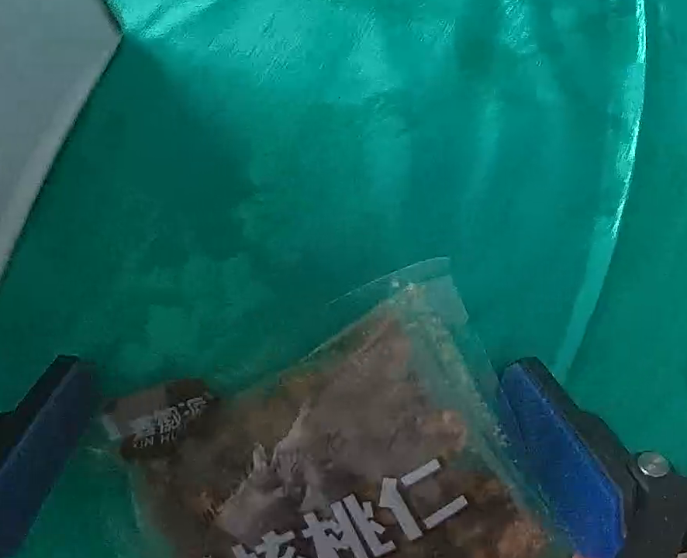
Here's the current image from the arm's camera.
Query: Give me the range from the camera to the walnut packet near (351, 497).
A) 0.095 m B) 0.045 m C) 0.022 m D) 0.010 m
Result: A)
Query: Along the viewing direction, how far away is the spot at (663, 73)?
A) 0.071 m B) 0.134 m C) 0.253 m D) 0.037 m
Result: B)
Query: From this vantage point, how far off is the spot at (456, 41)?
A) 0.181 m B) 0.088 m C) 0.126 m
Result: C)
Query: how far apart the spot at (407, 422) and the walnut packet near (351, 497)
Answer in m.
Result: 0.020 m.
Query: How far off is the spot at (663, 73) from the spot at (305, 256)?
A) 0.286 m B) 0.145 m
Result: B)
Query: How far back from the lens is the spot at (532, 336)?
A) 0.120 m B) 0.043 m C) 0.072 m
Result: A)
